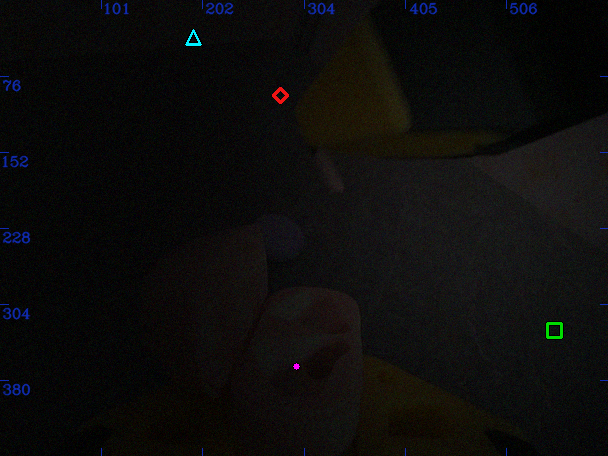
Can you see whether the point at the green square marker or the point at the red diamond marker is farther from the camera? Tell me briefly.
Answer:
the point at the red diamond marker
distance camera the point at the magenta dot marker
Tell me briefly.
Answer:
About 7.3 cm.
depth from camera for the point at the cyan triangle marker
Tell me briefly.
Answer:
62.7 cm from the camera.
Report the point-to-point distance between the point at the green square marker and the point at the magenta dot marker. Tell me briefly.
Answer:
Roughly 43.6 cm.
